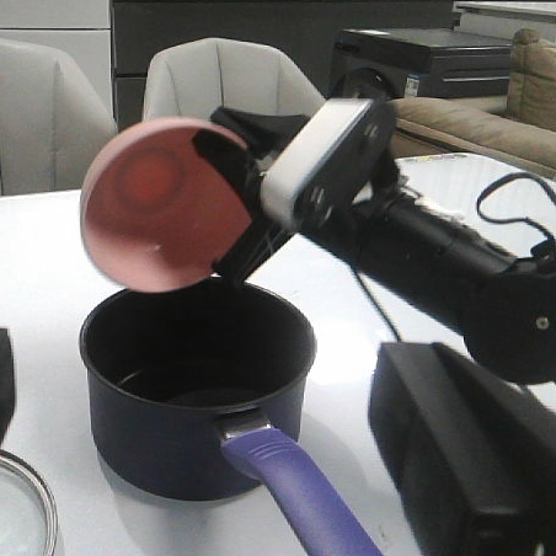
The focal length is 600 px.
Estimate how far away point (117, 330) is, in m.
0.49
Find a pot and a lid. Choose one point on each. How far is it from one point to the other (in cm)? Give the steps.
Pot: at (198, 368), depth ≈ 52.9 cm
Lid: at (12, 519), depth ≈ 39.3 cm
Offset across the image ≈ 13.8 cm
Depth offset = 52.9 - 39.3 = 13.6 cm
Total distance = sqrt(offset across the image^2 + depth offset^2) = sqrt(13.8^2 + 13.6^2) = 19.4 cm
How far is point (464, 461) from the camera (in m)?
0.08
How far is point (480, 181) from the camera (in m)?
1.03
